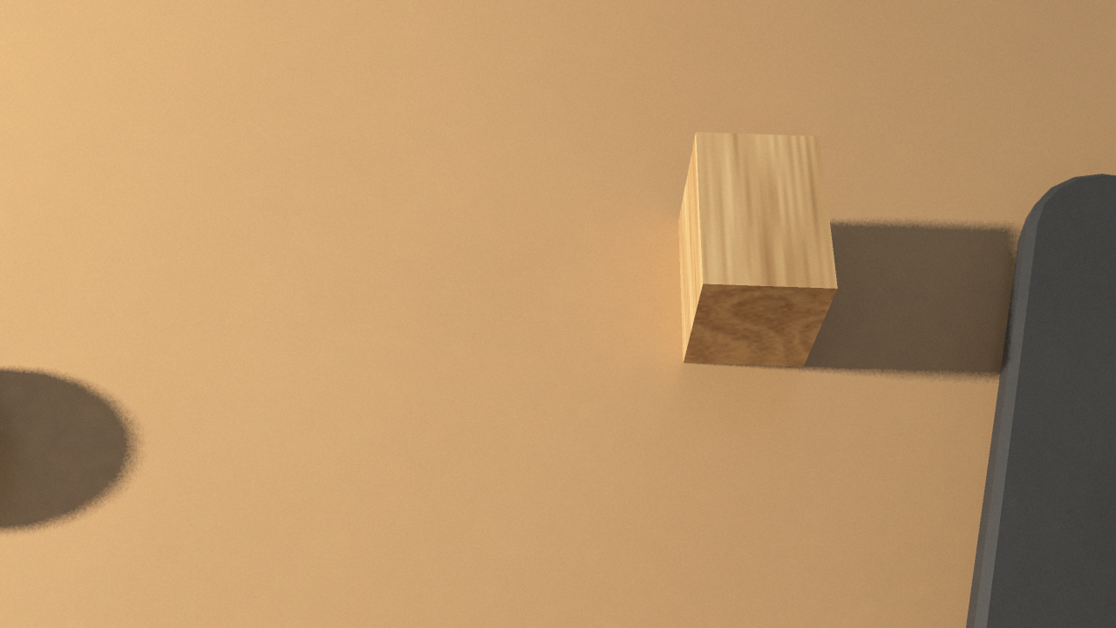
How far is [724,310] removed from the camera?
0.267m

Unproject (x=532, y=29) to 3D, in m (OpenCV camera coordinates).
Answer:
(-0.008, -0.085, 0.346)

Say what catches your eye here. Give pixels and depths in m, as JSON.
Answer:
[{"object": "block", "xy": [754, 249], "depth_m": 0.263}]

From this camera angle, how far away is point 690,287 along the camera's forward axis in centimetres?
28.1

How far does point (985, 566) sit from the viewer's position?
0.838 feet

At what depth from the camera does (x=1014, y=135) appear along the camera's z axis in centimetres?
32.9

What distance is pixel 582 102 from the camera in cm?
33.2

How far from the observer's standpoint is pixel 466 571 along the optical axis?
0.261 metres

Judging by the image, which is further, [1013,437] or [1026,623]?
[1013,437]

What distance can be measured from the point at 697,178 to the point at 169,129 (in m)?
0.150

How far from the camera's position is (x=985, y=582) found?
25.3 centimetres

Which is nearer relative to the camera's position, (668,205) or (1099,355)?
(1099,355)

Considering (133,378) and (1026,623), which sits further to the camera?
(133,378)

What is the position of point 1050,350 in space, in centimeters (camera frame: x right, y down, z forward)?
(11.9, 0.9, 28.2)

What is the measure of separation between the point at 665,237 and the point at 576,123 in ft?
0.148

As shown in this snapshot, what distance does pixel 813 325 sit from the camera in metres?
0.272

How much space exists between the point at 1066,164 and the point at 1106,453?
0.309 feet

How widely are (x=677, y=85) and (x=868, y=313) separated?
0.088 metres
